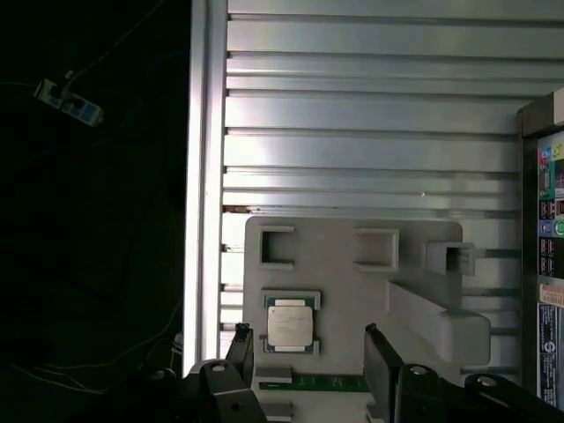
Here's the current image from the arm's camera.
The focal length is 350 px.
lens-to-point at (108, 74) distance (millimetres): 1188
lens-to-point at (105, 59) distance (millimetres): 1190
lens-to-point at (492, 279) distance (millimetres): 350
lens-to-point at (219, 53) distance (millimetres): 359
